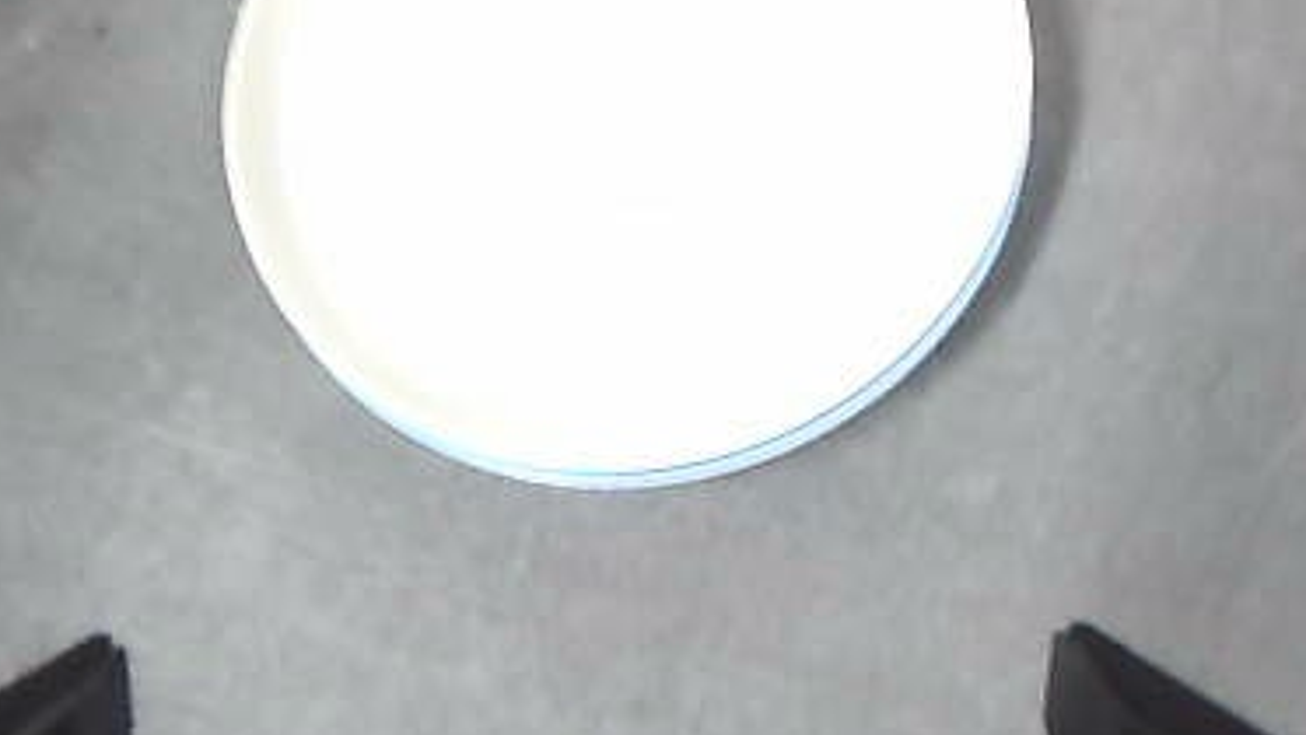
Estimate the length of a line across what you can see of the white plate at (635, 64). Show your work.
Actual size ≈ 20.9 cm
Opposite edges: (225, 106), (1027, 106)
Size in pixels = 1027 - 225 = 802 px
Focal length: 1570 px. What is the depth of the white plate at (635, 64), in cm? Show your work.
Distance from the camera = focal length × actual size / size in pixels = 1570 × 20.9 / 802 = 40.9 cm
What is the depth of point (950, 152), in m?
0.401
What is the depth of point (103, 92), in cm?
45.7
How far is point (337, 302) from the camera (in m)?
0.406
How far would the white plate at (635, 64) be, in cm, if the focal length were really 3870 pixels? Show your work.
Distance from the camera = focal length × actual size / size in pixels = 3870 × 20.9 / 802 = 100.9 cm
